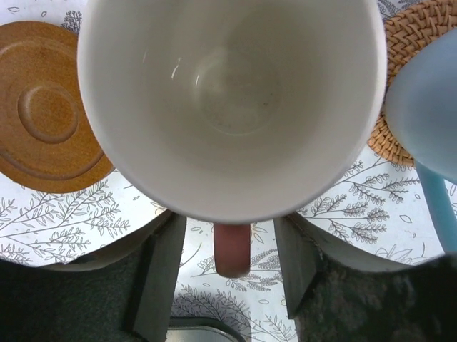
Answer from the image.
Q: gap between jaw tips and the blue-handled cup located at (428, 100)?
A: roughly 10.4 cm
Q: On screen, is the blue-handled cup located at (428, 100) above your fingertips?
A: yes
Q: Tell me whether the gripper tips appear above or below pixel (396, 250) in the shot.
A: above
